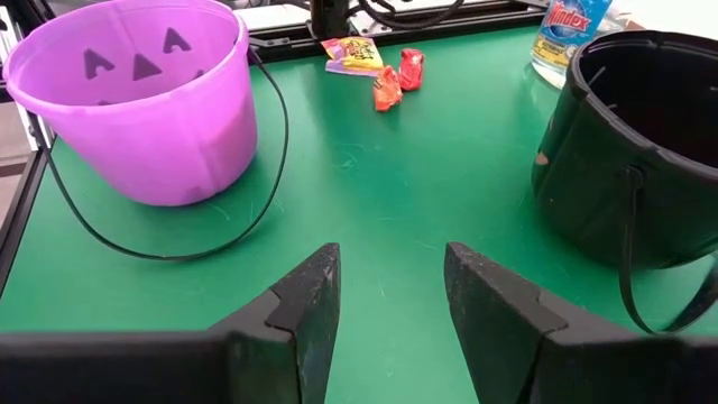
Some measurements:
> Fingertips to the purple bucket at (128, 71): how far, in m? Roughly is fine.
0.38 m
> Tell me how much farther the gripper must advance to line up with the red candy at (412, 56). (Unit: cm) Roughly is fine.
43 cm
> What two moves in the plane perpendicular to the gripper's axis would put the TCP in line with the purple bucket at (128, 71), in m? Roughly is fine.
left: 0.24 m, up: 0.05 m
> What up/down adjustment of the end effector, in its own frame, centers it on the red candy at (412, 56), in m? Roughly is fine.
up: 0.06 m
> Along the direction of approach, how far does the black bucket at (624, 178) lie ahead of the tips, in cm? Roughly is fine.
13 cm
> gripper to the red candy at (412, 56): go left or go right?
right
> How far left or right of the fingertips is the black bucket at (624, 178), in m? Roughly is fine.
right: 0.16 m
